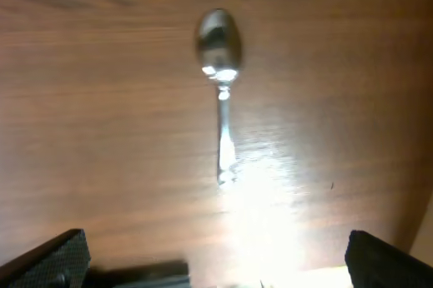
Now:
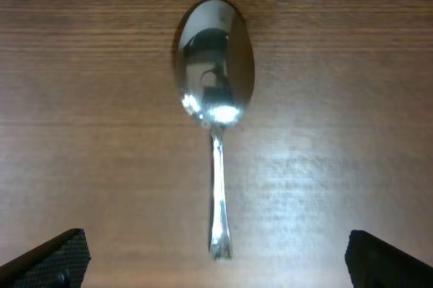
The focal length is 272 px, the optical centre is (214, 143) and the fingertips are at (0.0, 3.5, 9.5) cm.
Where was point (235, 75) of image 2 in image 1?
[232, 52]
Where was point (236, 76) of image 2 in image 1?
[232, 52]
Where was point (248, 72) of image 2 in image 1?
[238, 49]
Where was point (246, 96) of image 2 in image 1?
[239, 63]
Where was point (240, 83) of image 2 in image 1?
[234, 56]
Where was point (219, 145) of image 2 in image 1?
[225, 96]
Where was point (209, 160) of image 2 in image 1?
[214, 109]
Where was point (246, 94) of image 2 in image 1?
[239, 62]
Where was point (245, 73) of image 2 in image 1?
[236, 51]
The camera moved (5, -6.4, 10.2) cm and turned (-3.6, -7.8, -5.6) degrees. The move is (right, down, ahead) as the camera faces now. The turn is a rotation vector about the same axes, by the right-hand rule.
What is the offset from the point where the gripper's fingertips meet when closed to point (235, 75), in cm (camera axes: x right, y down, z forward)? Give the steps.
In image 1: (232, 52)
Lens distortion: small
With the camera's turn undone = (232, 52) rotated by (3.6, 7.8, 5.6) degrees = (281, 35)
Disparity in x = 281 − 235 = 46 px
Pixels from centre = 281 − 214 = 67 px
Depth = (focal length × move right − pixels from centre × move ahead) ÷ disparity = (272 × 5 − 67 × 10.2) ÷ 46 = (1360 − 683.4) ÷ 46 = 676.6 ÷ 46 = 14.7 cm
Right of the camera = (x − centre x) × depth ÷ focal length = (235 − 214) × 14.7 ÷ 272 = 1.1 cm
Down from the camera = (y − centre y) × depth ÷ focal length = (75 − 143) × 14.7 ÷ 272 = -3.7 cm
Offset = (right, down, depth) − fingertips = (1.1, -3.7, 14.7) − (0.0, 3.5, 9.5) = (1.1, -7.2, 5.2) cm
Would the fingertips close on that exact spot? no
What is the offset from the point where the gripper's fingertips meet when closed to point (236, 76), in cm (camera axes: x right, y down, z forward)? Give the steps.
In image 1: (232, 52)
Lens distortion: small
With the camera's turn undone = (232, 52) rotated by (3.6, 7.8, 5.6) degrees = (281, 35)
Disparity in x = 281 − 236 = 45 px
Pixels from centre = 281 − 214 = 67 px
Depth = (focal length × move right − pixels from centre × move ahead) ÷ disparity = (272 × 5 − 67 × 10.2) ÷ 45 = (1360 − 683.4) ÷ 45 = 676.6 ÷ 45 = 15.0 cm
Right of the camera = (x − centre x) × depth ÷ focal length = (236 − 214) × 15.0 ÷ 272 = 1.2 cm
Down from the camera = (y − centre y) × depth ÷ focal length = (76 − 143) × 15.0 ÷ 272 = -3.7 cm
Offset = (right, down, depth) − fingertips = (1.2, -3.7, 15.0) − (0.0, 3.5, 9.5) = (1.2, -7.2, 5.5) cm
Would the fingertips close on that exact spot? no
